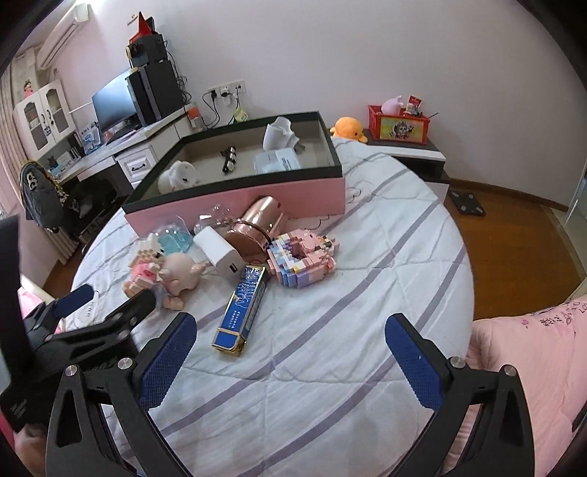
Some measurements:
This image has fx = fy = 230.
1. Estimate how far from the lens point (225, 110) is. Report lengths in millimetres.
About 1202 millimetres.
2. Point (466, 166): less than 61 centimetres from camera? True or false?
False.
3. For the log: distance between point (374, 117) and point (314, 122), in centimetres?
About 87.6 centimetres.
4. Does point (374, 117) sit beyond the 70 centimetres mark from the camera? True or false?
True.
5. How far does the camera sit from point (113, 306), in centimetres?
About 19.8 centimetres.
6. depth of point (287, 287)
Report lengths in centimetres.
About 19.0 centimetres.
